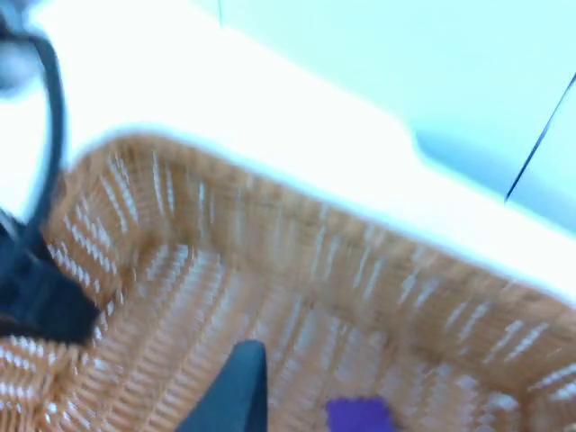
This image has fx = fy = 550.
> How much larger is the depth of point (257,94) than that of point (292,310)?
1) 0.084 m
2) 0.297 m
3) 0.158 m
3
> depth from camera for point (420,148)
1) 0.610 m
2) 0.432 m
1
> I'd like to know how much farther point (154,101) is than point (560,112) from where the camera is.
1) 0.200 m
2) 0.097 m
2
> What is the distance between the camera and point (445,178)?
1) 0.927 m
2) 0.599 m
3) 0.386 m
2
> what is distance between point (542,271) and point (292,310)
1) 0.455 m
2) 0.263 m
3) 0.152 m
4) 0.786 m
2
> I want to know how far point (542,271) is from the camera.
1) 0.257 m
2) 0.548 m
2
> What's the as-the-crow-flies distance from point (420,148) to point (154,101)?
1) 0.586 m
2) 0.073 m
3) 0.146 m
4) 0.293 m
4
